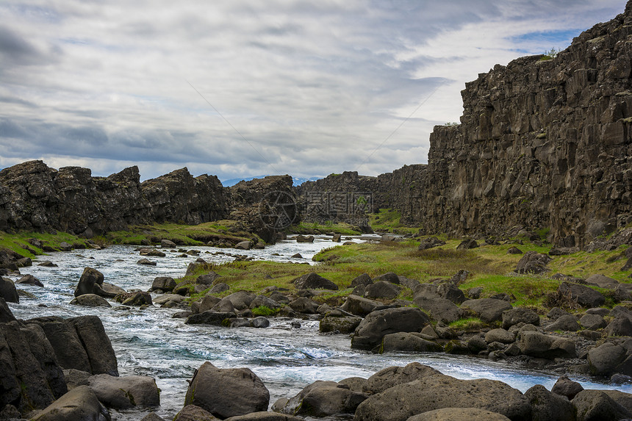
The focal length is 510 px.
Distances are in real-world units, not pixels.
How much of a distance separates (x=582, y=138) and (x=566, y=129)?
3349 millimetres

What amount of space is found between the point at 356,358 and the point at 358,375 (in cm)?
236

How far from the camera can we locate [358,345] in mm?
21328

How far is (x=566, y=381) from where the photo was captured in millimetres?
14234

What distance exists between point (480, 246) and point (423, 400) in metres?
50.5

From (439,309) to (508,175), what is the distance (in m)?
48.8

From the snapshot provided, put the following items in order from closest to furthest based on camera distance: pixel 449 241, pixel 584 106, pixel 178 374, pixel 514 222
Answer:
pixel 178 374, pixel 584 106, pixel 514 222, pixel 449 241

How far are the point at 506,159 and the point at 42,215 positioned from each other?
6558 centimetres

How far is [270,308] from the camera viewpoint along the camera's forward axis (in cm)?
2883

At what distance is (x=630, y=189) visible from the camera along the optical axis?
38656 millimetres

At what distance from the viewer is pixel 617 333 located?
65.5 feet

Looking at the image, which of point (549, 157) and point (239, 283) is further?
point (549, 157)

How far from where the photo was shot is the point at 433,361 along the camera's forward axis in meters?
18.9

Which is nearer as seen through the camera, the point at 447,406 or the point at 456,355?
the point at 447,406

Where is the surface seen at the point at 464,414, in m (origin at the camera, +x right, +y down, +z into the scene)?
(3.09, 4.23, 10.51)

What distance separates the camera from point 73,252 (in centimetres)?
6525

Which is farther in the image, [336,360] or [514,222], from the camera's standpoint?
[514,222]

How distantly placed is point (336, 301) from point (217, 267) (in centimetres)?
2068

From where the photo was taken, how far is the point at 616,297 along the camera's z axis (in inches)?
1001

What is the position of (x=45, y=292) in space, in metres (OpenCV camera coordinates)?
(-17.47, 5.33, 32.75)

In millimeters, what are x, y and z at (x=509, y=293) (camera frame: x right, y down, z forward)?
(10980, 4709, 28703)

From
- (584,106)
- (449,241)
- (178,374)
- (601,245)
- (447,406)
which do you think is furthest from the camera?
(449,241)

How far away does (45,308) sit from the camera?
87.2ft
